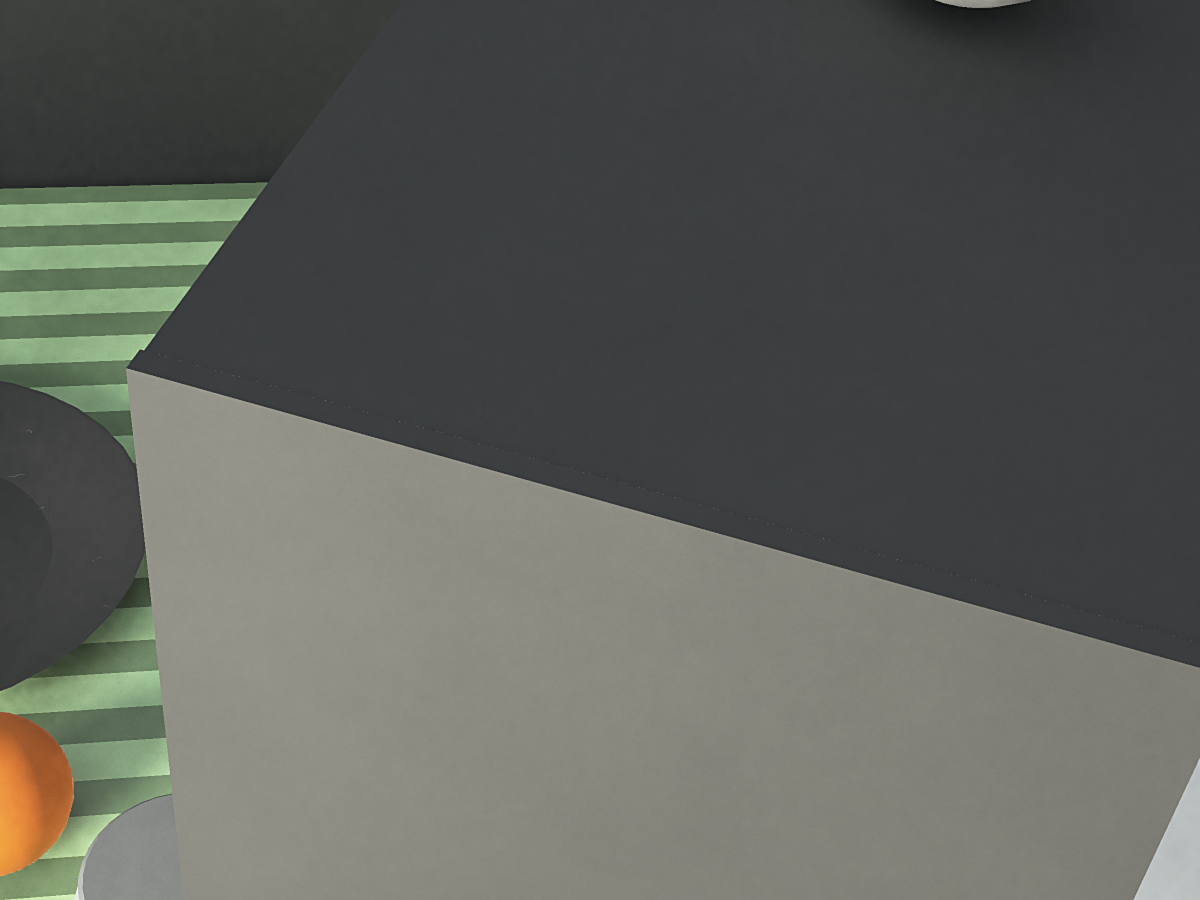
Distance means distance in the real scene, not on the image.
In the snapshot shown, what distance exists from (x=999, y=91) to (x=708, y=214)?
83 millimetres

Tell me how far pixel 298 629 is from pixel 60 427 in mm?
790

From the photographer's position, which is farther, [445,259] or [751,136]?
[751,136]

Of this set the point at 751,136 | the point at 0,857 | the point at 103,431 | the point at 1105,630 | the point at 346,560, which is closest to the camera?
the point at 1105,630

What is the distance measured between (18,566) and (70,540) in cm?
3.0

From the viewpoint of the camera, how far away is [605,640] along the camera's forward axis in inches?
14.33

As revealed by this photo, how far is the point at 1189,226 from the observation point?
0.411m

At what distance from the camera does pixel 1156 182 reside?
1.382 ft

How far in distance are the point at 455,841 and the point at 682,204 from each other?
0.456 feet

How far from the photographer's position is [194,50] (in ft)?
4.244

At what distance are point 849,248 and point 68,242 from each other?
0.972 metres

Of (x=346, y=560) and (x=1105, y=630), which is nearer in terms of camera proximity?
(x=1105, y=630)

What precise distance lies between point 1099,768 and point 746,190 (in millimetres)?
135

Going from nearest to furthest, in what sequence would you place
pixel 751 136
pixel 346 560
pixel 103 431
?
pixel 346 560 → pixel 751 136 → pixel 103 431

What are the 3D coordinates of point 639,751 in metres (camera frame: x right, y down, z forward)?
(0.007, 0.057, 0.382)

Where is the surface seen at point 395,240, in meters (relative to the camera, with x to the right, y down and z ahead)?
(-0.039, -0.040, 0.387)

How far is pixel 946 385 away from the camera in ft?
1.214

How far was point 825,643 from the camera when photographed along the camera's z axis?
34.7cm

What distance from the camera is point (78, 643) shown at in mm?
1022

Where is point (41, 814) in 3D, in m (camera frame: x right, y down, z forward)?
(-0.253, 0.165, 0.917)

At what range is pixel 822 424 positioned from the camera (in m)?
0.360

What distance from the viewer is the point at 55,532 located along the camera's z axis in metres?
1.100

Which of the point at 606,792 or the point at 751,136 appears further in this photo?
the point at 751,136
